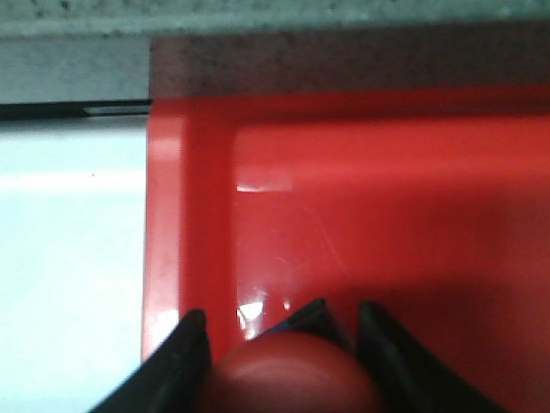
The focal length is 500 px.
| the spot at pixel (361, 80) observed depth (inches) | 6 |
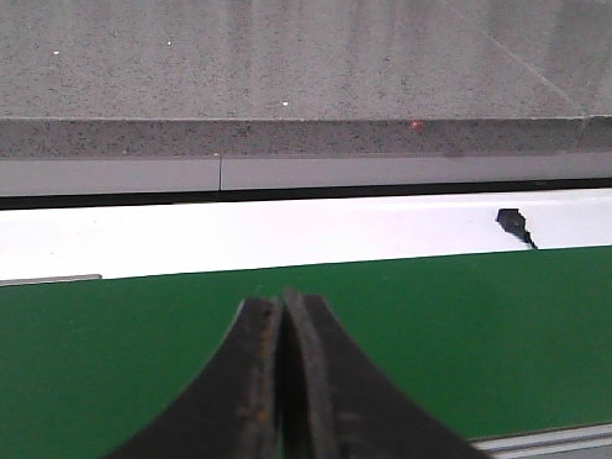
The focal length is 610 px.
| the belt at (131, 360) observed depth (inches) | 14 |
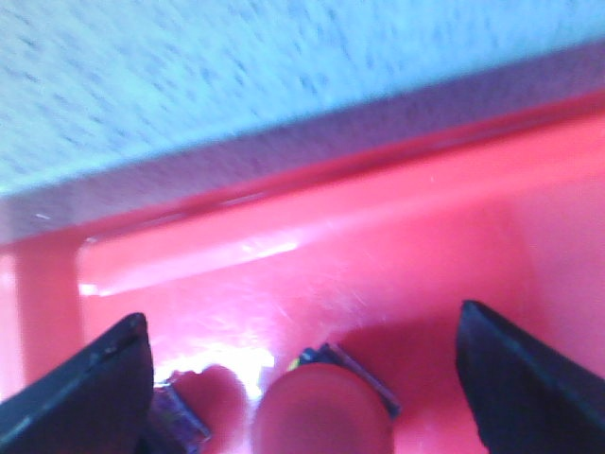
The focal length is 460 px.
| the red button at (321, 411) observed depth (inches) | 4 |
